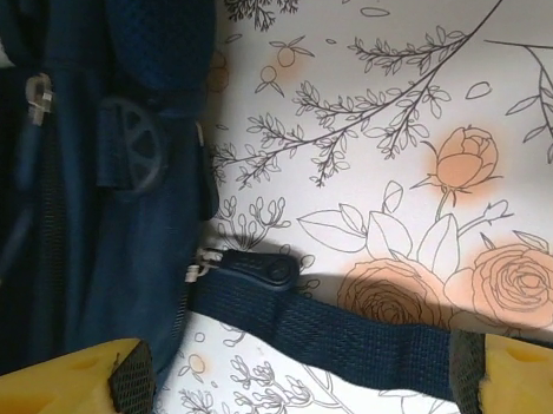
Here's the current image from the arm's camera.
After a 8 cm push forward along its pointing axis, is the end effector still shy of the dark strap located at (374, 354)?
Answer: no
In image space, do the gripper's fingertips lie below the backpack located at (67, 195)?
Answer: yes
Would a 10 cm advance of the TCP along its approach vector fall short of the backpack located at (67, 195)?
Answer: no
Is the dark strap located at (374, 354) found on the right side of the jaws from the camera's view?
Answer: yes
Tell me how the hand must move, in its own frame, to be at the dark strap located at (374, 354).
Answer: 2.3 cm right, 3.8 cm down and 3.8 cm forward
